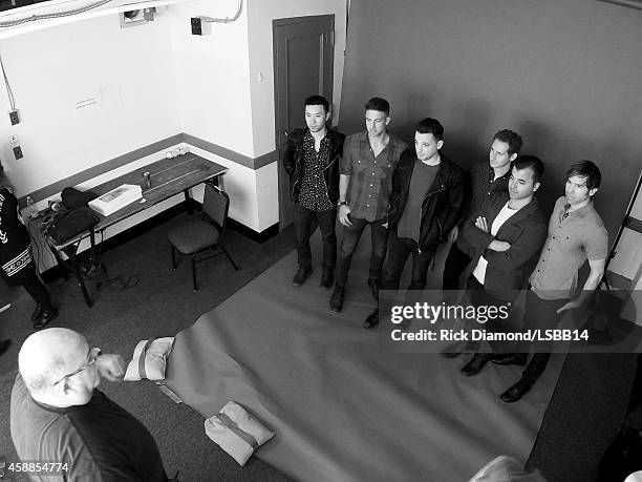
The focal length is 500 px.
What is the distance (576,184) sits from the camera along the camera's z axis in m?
2.49

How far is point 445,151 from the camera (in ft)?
12.4

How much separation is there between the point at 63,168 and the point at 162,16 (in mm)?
1467

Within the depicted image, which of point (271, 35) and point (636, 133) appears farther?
point (271, 35)

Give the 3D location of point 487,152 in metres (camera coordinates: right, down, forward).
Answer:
(1.18, -0.63, 3.56)

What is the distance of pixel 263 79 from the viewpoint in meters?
3.94

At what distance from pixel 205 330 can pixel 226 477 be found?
1.10 meters

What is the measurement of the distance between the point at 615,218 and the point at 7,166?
4081 millimetres

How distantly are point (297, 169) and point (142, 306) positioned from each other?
5.25 feet

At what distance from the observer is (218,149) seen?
441 cm

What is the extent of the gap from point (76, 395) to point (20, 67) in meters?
2.66

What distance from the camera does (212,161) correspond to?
452cm

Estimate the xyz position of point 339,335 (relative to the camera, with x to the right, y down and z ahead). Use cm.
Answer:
(13, 67, 356)

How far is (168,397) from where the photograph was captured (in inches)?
123

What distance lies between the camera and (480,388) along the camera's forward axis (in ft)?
10.5

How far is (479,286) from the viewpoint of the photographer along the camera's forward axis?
120 inches

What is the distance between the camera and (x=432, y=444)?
2865 mm

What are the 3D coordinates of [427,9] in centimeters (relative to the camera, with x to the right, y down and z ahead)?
(76, -164, 355)

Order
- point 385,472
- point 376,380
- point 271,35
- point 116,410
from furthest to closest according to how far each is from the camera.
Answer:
point 271,35 > point 376,380 > point 385,472 > point 116,410

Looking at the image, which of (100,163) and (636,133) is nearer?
(636,133)

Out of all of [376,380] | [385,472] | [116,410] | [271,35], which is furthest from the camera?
[271,35]

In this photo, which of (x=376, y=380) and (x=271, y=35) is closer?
(x=376, y=380)

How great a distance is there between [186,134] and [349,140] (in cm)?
201
